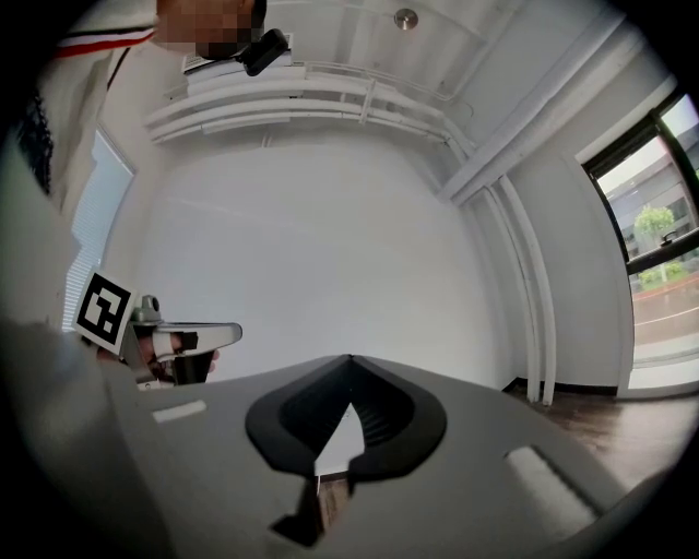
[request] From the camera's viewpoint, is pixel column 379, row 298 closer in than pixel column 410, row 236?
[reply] yes
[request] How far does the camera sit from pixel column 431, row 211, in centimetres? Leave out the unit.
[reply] 132.2
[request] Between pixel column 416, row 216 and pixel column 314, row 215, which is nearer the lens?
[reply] pixel column 314, row 215
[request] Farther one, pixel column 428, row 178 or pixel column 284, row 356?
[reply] pixel column 428, row 178
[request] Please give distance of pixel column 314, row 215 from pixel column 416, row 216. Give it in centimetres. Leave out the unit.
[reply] 81.0
